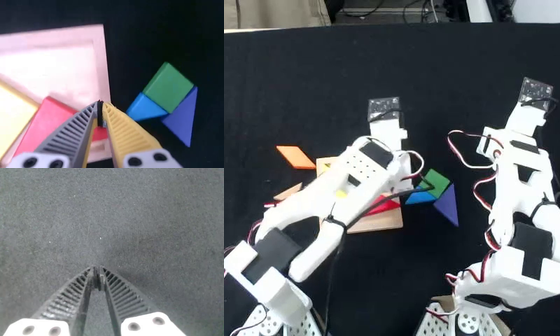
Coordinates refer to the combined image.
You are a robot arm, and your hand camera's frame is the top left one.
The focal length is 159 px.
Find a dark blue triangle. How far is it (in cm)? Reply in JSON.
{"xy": [181, 117], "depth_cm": 15.7}
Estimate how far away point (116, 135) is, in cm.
9.4
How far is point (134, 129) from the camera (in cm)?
9.7
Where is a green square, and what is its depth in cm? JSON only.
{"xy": [168, 87], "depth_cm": 14.6}
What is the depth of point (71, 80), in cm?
13.7
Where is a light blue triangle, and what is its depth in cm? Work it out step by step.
Pixel: (145, 109)
Edge pixels: (140, 120), (154, 102)
Apparent size = sqrt((154 - 140)^2 + (120 - 102)^2) = 23 px
Physical size ≈ 2.2 cm
Depth = focal length * physical size / apparent size = 159 * 2.2 / 23 = 15.2 cm
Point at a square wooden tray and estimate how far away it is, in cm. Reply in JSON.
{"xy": [100, 52], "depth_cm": 13.2}
